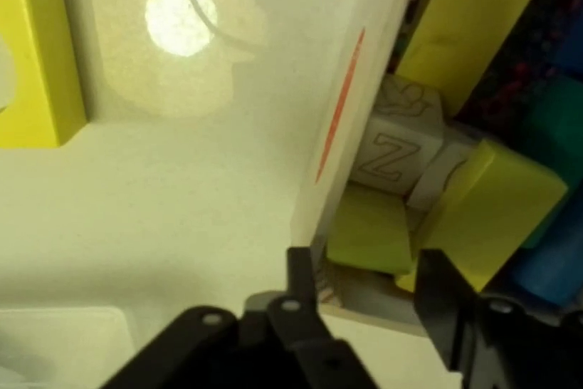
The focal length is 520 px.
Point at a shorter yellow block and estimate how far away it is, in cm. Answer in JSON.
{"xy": [371, 229], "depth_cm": 18.1}
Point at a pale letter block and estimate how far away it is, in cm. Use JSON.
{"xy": [400, 143], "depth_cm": 17.3}
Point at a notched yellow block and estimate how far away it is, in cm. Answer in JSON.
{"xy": [48, 64], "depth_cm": 18.3}
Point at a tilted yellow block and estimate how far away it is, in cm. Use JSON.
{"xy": [492, 207], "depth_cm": 17.1}
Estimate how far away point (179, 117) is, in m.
0.22
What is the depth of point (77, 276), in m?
0.26
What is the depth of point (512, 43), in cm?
18.6
